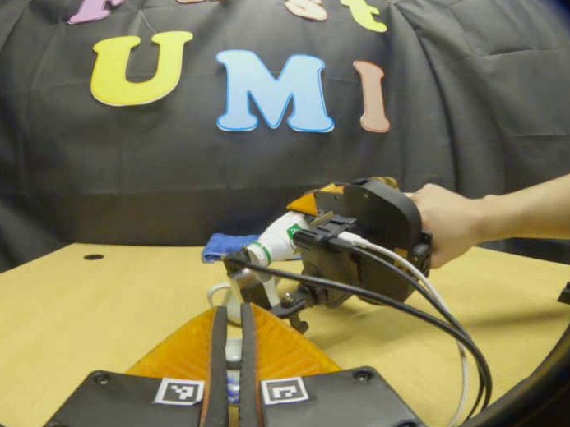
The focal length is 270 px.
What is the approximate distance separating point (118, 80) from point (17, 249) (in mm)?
742

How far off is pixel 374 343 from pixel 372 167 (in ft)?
2.391

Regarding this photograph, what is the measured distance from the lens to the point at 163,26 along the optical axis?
0.622 m

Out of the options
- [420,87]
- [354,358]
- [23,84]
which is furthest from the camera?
[420,87]

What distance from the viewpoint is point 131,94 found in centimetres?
62.2

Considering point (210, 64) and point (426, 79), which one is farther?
point (426, 79)

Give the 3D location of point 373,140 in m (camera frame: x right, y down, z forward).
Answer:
(0.331, -0.285, 0.882)

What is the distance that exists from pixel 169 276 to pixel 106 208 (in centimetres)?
36.9

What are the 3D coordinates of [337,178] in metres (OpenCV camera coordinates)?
(0.176, -0.126, 0.848)

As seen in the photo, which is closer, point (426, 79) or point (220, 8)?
point (220, 8)

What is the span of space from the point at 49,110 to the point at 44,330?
2.554ft

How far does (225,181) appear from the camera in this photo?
2.441 ft

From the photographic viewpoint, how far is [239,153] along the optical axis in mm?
745

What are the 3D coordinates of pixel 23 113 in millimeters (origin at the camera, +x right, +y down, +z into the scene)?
(-840, -367, 476)

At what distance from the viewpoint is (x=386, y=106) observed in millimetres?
894

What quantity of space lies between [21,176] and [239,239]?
758 mm

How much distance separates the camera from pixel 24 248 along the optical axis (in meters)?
0.541

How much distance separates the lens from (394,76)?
89.5cm

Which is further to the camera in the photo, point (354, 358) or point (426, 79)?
point (426, 79)

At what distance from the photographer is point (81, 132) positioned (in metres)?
0.585

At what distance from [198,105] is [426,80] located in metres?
0.983

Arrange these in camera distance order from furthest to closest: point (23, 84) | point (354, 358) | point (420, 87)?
point (420, 87)
point (23, 84)
point (354, 358)

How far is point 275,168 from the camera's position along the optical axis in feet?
2.563
